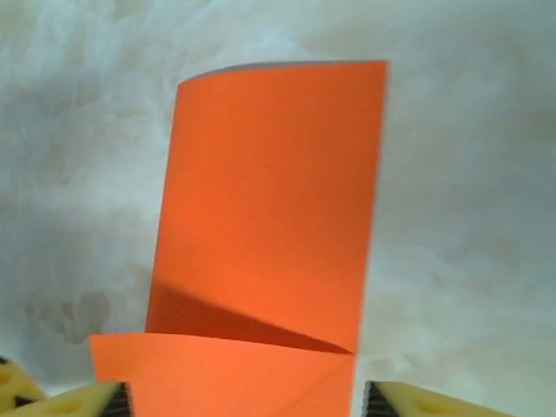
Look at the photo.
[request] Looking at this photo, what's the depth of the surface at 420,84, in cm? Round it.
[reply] 17 cm.
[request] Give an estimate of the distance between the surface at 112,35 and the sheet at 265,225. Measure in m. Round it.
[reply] 0.15 m.
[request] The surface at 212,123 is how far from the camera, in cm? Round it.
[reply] 21 cm.
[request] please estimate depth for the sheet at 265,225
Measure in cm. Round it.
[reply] 19 cm.
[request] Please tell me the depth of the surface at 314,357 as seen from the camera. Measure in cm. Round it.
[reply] 17 cm.
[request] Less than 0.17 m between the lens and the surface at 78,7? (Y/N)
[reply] N.
